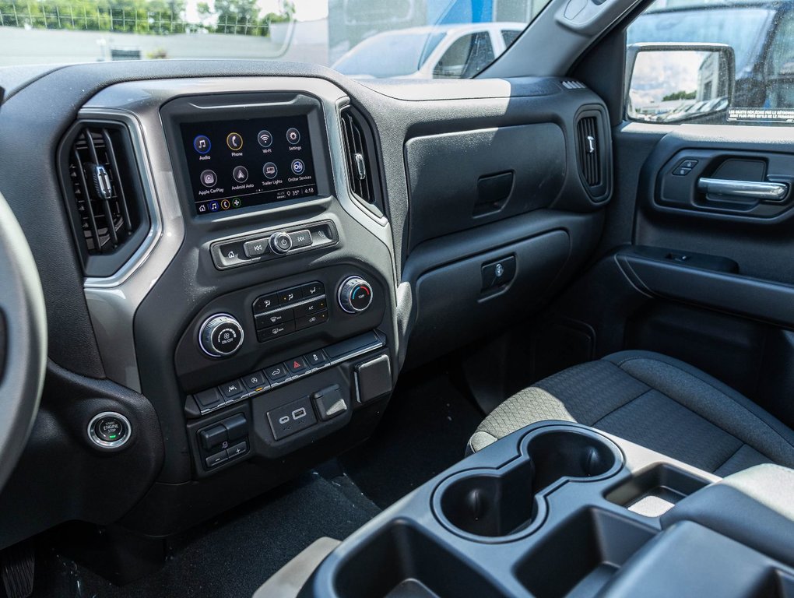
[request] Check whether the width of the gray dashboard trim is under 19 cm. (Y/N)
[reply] N.
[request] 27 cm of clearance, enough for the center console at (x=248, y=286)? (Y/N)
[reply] N.
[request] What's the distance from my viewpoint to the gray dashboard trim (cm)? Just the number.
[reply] 110.5
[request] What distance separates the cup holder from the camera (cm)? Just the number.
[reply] 113.6
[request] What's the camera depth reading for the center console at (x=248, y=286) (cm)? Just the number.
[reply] 116.7
